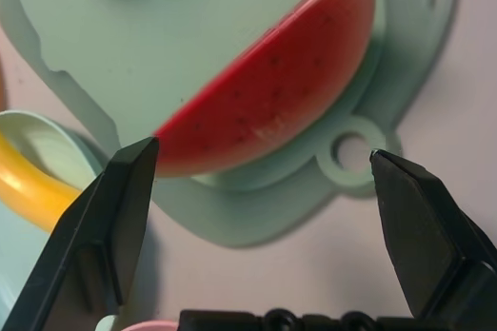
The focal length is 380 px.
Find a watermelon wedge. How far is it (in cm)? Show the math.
Location: (283, 83)
Endpoints: (176, 176), (374, 3)
Apparent span = √((374 − 176)² + (176 − 3)²) = 263 px
Actual span ≈ 11.5 cm
Distance from the camera = focal length × actual span / apparent span = 380 × 11.5 / 263 = 16.6 cm
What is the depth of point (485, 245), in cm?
7.9
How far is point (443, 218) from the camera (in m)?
0.085
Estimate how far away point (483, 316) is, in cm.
7.5
